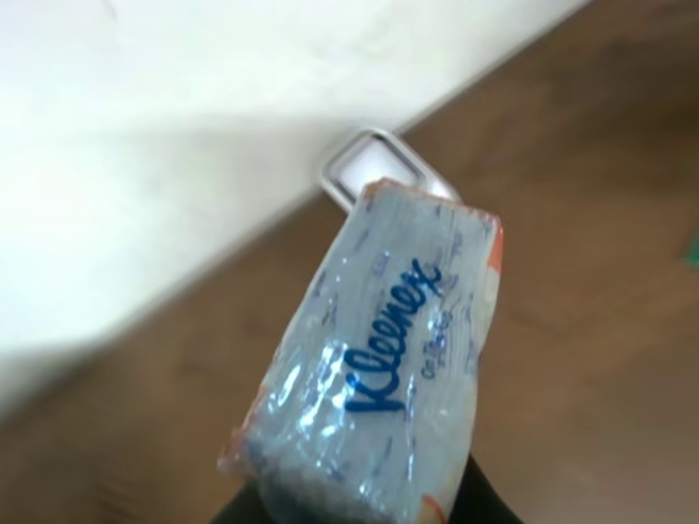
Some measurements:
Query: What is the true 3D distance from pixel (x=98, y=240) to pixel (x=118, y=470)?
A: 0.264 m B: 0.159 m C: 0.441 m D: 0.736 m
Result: A
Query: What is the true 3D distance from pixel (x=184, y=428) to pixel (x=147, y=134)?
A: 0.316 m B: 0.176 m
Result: A
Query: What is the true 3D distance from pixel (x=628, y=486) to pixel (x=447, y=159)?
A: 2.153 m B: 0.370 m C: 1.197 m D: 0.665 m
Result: B
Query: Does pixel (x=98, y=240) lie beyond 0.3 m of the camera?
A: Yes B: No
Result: A
